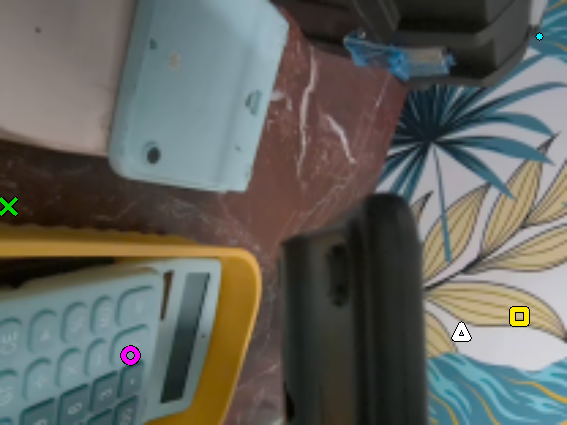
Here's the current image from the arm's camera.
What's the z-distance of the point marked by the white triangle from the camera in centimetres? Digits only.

66.3

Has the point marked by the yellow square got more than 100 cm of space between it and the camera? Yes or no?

no

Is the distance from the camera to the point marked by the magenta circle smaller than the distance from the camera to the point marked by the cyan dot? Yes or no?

yes

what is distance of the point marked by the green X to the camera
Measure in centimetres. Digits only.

21.6

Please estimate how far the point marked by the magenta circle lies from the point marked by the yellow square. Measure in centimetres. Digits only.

60.7

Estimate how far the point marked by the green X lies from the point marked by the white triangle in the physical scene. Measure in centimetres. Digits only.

64.5

